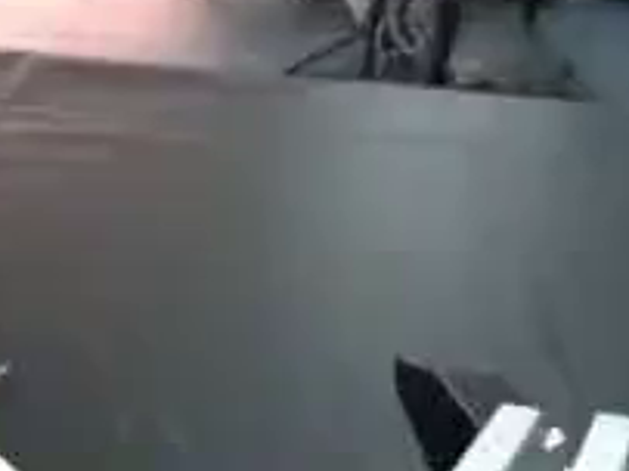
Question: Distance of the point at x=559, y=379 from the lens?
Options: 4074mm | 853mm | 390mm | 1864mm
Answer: 390mm

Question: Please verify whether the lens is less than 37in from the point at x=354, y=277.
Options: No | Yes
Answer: Yes

